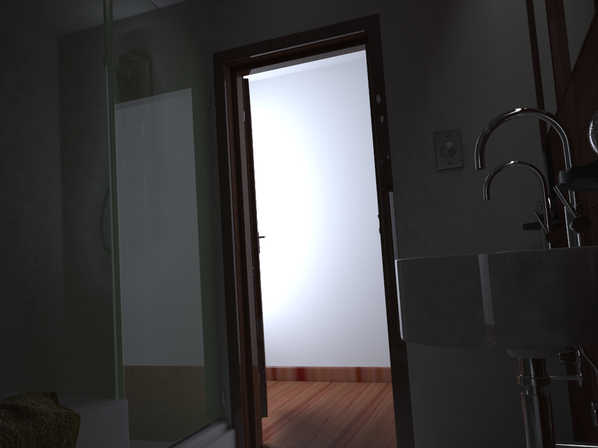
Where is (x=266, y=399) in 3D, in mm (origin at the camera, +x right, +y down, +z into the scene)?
(-167, 892, 2623)

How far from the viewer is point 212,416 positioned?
2414 millimetres

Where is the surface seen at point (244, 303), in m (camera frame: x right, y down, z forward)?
(-0.27, 0.40, 2.59)

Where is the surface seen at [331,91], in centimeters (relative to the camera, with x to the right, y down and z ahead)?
(26, -105, 410)

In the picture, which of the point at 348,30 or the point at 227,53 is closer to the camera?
the point at 348,30

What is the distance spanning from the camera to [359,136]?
3995 mm

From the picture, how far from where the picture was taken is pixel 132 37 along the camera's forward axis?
212cm

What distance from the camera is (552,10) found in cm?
142

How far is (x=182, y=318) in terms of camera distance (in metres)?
2.26

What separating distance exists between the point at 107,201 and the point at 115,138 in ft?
0.77

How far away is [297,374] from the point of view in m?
4.03

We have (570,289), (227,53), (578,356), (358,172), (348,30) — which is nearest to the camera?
(570,289)

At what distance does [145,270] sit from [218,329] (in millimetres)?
623

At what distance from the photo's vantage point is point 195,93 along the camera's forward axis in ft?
8.33

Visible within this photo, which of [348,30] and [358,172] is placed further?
[358,172]

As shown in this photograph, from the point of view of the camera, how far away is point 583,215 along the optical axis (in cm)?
101

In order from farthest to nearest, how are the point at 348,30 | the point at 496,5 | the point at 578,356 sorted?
1. the point at 348,30
2. the point at 496,5
3. the point at 578,356

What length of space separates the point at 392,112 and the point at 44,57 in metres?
1.46

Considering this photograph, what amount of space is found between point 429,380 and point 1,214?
1.89m

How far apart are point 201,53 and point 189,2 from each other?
0.33 m

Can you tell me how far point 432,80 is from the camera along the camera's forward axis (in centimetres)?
225

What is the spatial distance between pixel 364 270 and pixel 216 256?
5.34ft

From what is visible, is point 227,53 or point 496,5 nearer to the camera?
point 496,5
